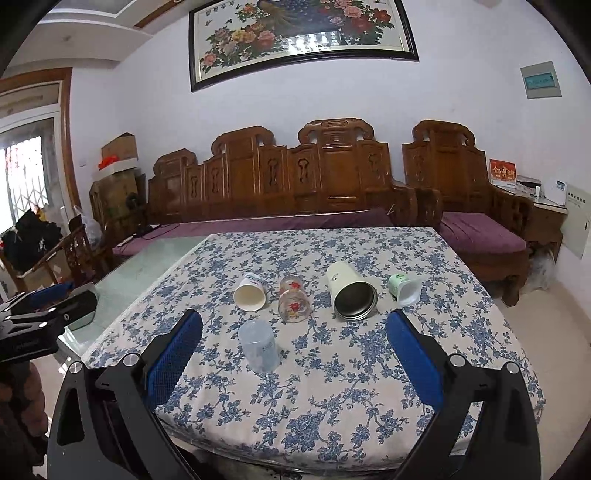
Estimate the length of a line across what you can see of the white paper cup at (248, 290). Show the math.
Real span: about 7.2 cm
Endpoints: (238, 285), (266, 301)
Apparent span = sqrt((266 - 238)^2 + (301 - 285)^2) = 32 px
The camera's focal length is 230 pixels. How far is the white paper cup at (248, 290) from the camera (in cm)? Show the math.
Depth = focal length * real span / apparent span = 230 * 7.2 / 32 = 51.8 cm
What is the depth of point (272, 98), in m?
1.41
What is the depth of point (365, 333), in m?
0.40
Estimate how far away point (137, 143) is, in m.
1.77
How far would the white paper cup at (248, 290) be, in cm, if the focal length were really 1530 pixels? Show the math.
Depth = focal length * real span / apparent span = 1530 * 7.2 / 32 = 344.2 cm
